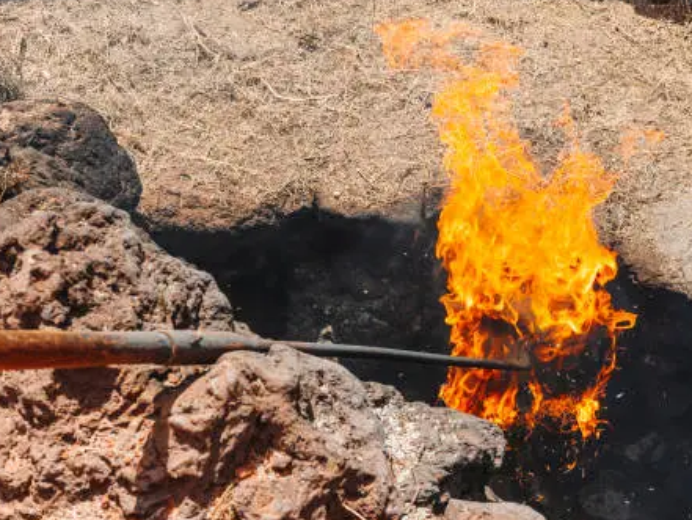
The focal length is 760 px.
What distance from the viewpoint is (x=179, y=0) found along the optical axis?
882 cm

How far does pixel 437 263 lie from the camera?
626 cm

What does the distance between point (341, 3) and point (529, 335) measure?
4.49m

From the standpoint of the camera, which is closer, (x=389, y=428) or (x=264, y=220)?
(x=389, y=428)

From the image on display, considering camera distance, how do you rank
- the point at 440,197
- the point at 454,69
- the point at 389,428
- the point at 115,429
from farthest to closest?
the point at 454,69, the point at 440,197, the point at 389,428, the point at 115,429

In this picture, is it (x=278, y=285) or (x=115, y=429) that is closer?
(x=115, y=429)

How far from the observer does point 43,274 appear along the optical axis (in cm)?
327

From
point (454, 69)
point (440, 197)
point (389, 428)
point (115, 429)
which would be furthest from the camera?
point (454, 69)

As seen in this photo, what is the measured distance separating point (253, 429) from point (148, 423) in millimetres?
420

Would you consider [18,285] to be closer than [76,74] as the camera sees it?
Yes

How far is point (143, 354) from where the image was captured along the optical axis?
2805 millimetres

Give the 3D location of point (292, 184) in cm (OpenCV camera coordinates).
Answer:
(-44, -63, 633)

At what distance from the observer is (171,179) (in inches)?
254

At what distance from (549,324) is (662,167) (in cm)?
165

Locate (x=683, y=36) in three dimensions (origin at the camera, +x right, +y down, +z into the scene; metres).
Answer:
(3.42, -2.26, 7.57)

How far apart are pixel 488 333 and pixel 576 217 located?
1180mm

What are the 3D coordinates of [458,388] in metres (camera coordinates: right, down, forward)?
(0.93, 1.06, 6.21)

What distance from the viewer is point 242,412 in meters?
2.88

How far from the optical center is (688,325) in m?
5.81

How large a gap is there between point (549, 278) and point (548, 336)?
502 mm

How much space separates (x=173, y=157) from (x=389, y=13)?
3.05 m

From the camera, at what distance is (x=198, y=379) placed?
2.95 meters

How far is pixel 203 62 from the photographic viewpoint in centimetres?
786
